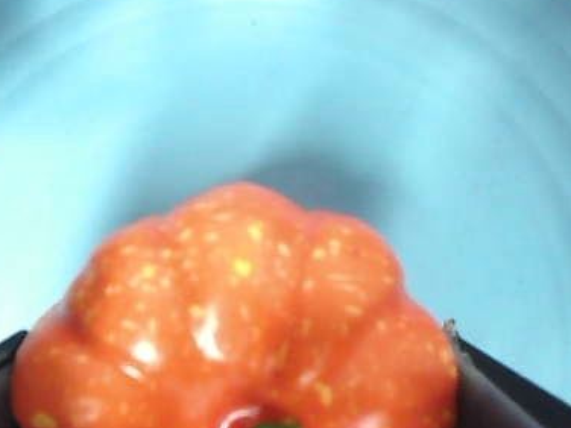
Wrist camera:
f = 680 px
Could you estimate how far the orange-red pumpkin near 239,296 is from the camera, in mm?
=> 105 millimeters
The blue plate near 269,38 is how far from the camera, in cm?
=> 16.2 centimeters
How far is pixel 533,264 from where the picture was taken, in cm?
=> 16.7 centimeters
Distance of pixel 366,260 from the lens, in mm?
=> 115 millimeters
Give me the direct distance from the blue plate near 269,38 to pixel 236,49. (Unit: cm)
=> 0.8 centimeters
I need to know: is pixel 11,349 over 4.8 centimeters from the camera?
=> yes
